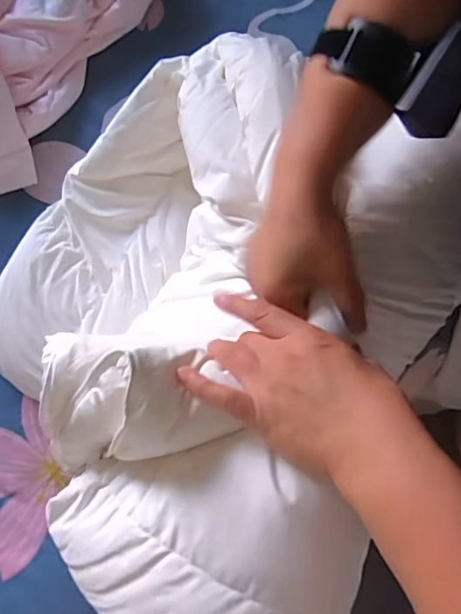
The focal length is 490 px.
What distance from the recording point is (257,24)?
29.12 inches

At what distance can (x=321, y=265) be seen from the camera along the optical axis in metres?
0.34

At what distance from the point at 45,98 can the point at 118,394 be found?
540mm

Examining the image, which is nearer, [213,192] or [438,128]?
[438,128]

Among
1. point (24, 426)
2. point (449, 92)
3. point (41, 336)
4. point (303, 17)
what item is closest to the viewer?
point (449, 92)

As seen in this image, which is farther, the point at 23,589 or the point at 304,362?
the point at 23,589

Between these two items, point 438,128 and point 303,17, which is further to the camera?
point 303,17

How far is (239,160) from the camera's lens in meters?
0.42

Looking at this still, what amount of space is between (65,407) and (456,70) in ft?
1.16

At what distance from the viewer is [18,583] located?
0.61 metres

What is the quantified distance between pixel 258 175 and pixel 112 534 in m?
0.29

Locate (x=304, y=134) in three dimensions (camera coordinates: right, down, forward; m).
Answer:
(0.047, -0.118, 0.323)

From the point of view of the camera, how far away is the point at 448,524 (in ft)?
0.89

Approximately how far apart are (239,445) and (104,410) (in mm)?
95

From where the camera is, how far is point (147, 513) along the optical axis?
350 millimetres

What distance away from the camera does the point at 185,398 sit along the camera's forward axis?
33.1cm

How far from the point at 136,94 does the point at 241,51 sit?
0.15 metres

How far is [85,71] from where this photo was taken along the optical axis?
68.3cm

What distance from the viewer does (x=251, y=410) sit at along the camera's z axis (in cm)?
32.1

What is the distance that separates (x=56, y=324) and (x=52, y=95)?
1.147 feet

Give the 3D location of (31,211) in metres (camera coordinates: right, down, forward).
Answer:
(-0.299, -0.145, 0.683)

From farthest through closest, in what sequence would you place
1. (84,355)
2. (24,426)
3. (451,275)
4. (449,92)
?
1. (24,426)
2. (451,275)
3. (84,355)
4. (449,92)

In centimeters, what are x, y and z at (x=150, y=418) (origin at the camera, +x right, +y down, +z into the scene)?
(-5.3, 6.7, 31.7)
